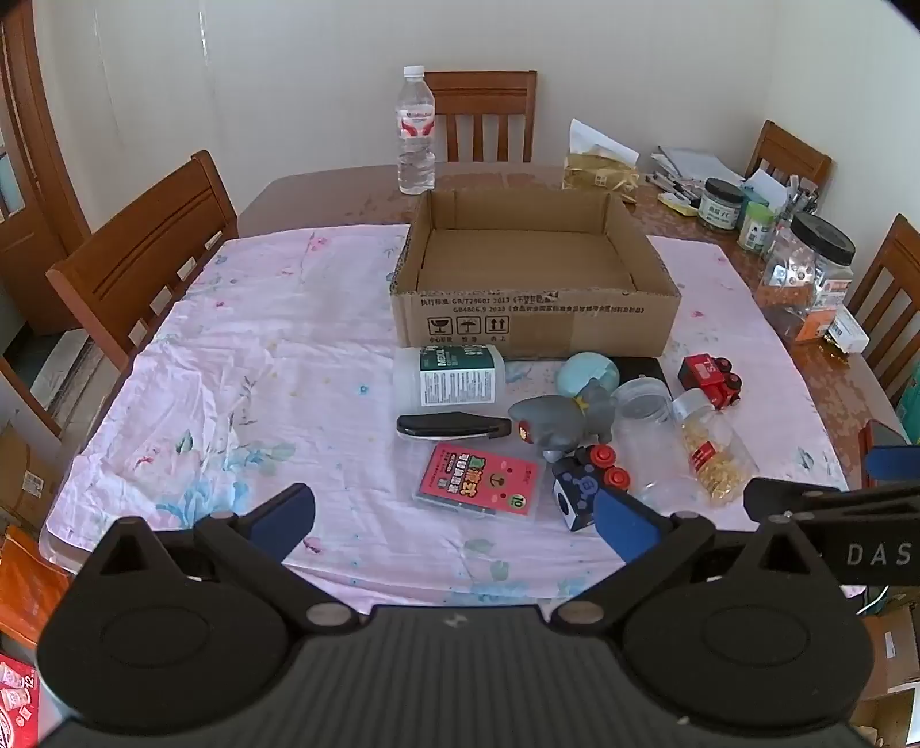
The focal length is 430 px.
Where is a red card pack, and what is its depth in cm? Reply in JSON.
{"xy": [479, 478], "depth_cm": 29.8}
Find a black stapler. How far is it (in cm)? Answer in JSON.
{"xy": [451, 427], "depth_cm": 31.5}
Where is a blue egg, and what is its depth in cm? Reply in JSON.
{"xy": [589, 371], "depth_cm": 34.9}
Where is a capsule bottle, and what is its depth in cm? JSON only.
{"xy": [712, 449], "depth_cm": 27.1}
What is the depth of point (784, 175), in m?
1.012
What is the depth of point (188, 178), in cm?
56.7
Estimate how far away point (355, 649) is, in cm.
5.0
